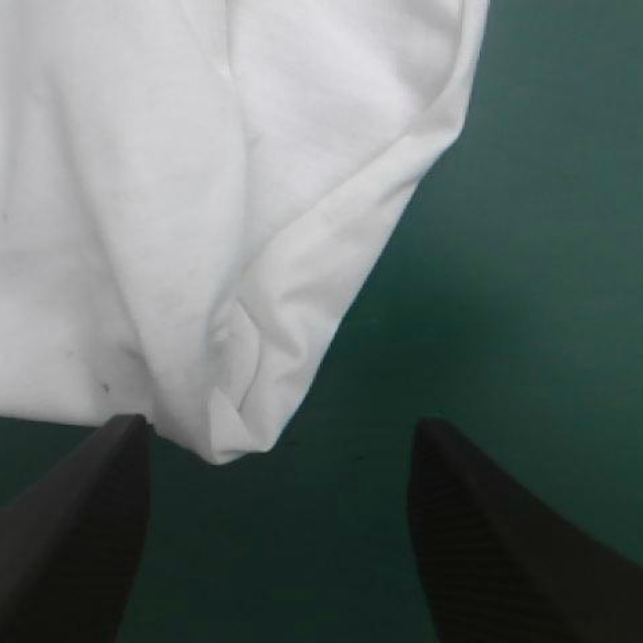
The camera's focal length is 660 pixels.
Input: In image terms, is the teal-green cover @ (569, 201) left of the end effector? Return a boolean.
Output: false
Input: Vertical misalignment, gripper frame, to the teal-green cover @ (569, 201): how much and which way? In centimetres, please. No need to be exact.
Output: up 3 cm
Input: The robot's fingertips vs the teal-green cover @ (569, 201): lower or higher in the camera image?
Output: lower
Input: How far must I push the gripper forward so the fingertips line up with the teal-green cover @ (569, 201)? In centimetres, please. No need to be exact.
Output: 6 cm
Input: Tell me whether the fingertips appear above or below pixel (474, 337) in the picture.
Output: below
